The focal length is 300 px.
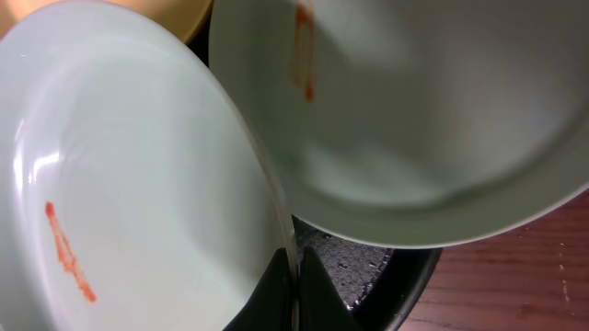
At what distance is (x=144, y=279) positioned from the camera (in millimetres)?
130

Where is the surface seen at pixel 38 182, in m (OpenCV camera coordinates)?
(-0.126, 0.009, 0.147)

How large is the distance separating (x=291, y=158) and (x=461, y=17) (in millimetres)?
107

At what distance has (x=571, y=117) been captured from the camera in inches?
4.56

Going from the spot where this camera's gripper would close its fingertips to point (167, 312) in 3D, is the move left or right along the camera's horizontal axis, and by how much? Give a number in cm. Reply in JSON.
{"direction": "left", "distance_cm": 5.3}

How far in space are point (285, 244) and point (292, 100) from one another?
3.76 inches

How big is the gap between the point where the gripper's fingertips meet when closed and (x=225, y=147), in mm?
50

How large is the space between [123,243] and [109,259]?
0.042 ft

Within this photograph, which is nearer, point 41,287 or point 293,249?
point 293,249

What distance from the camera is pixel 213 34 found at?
16.5 cm

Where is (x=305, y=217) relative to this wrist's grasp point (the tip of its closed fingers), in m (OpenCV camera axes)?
(0.007, -0.007, 0.059)

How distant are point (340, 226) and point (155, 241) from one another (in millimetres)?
85

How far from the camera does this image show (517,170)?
12.4 cm

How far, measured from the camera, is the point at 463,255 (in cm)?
15.8

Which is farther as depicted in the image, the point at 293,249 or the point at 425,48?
the point at 425,48

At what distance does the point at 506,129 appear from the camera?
12.9cm

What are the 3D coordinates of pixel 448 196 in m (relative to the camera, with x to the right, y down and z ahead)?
(0.073, 0.015, 0.138)

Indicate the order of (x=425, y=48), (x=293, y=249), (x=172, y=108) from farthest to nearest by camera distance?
(x=425, y=48) > (x=172, y=108) > (x=293, y=249)

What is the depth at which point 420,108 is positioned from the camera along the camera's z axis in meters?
0.15

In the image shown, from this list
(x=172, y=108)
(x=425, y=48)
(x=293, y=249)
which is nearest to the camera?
(x=293, y=249)

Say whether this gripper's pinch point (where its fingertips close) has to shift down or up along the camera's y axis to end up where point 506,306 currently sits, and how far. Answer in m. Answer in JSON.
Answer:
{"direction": "down", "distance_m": 0.039}

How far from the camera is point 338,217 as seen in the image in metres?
0.15

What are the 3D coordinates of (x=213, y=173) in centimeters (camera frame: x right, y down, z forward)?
(-2.9, 0.3, 11.2)

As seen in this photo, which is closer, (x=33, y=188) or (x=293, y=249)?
(x=293, y=249)

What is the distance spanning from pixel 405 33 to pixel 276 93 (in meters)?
0.07

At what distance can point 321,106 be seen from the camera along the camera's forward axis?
16.4cm

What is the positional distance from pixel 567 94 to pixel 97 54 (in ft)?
0.62
